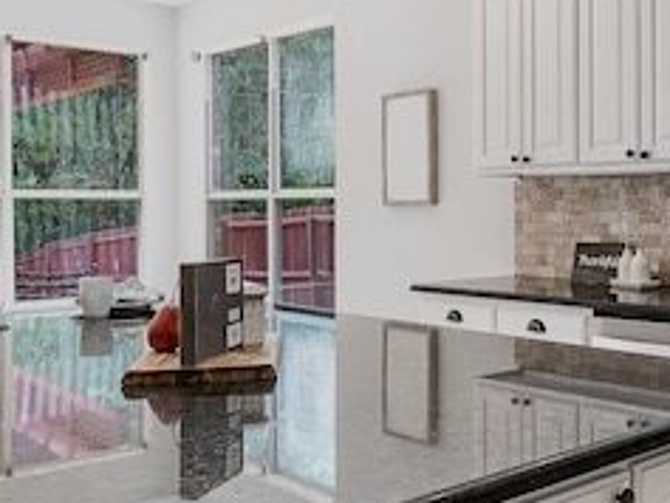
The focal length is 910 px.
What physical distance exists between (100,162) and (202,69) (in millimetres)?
958

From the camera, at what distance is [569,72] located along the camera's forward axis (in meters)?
3.42

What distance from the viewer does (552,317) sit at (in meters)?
3.21

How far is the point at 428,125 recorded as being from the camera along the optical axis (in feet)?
15.1

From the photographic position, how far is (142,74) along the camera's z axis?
6.89 meters

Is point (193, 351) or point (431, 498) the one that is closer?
point (431, 498)

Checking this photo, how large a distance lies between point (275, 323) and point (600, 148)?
5.11 feet

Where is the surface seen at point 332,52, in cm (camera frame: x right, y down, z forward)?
(0, -118, 547)

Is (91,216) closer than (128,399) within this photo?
No

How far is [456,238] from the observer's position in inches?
179

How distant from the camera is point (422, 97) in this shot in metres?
4.62

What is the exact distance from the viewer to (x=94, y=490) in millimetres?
1102

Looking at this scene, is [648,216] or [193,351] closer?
[193,351]

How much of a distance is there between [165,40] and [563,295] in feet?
14.8

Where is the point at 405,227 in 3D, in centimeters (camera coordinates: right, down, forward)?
(39, -13, 487)

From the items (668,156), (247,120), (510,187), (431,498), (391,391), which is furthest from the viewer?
(247,120)

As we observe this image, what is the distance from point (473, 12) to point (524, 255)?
1123 millimetres

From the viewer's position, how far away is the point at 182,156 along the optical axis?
6.93m

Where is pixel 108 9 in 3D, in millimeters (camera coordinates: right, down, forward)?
(-1495, -1673, 6697)

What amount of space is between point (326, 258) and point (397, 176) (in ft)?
3.07

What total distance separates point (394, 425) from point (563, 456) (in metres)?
0.28

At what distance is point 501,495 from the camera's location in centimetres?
104

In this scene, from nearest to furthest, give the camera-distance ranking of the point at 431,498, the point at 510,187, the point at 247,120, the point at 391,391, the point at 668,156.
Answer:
the point at 431,498 < the point at 391,391 < the point at 668,156 < the point at 510,187 < the point at 247,120
